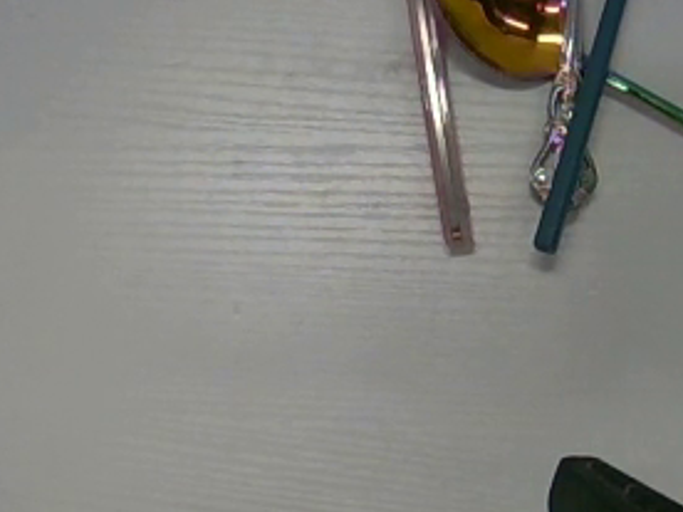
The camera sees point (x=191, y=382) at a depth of thirty-one centimetres.
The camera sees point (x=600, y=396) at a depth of thirty centimetres.
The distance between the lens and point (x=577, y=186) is thirty-one centimetres.
